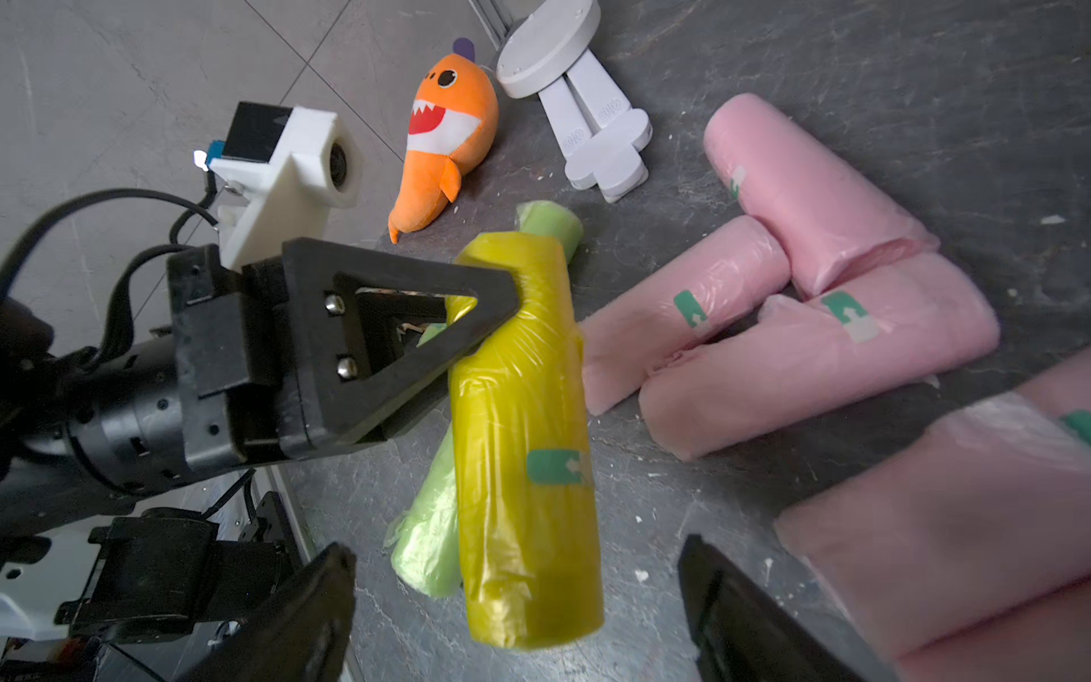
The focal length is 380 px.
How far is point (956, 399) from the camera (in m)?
0.173
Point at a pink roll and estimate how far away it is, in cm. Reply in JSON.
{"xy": [721, 278], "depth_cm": 20.9}
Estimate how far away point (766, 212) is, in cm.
21.7
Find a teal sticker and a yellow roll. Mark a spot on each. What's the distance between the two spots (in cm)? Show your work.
Teal sticker: at (554, 467), depth: about 12.6 cm
Yellow roll: at (528, 522), depth: about 12.0 cm
Difference in the image plane: about 1.7 cm
Depth difference = 12.6 - 12.0 = 0.6 cm
Total distance = sqrt(difference in the image plane^2 + depth difference^2) = sqrt(1.7^2 + 0.6^2) = 1.8 cm
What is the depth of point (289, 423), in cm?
11.4
